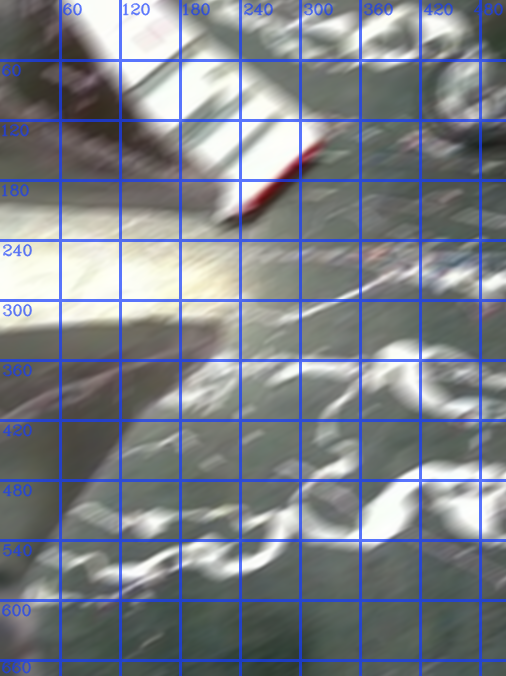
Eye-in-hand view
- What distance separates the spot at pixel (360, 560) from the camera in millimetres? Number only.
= 305
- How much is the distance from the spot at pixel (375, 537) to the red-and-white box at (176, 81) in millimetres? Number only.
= 165
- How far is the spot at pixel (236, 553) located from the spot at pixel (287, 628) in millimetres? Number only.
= 26
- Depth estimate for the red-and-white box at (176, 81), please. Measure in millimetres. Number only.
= 345
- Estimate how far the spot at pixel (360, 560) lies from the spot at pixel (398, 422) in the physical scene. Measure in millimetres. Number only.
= 45
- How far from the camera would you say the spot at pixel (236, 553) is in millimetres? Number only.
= 305
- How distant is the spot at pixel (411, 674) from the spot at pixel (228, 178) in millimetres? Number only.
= 164
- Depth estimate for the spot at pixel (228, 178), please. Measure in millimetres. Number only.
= 334
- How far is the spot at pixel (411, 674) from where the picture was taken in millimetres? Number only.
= 296
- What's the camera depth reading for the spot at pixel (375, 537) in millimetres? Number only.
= 307
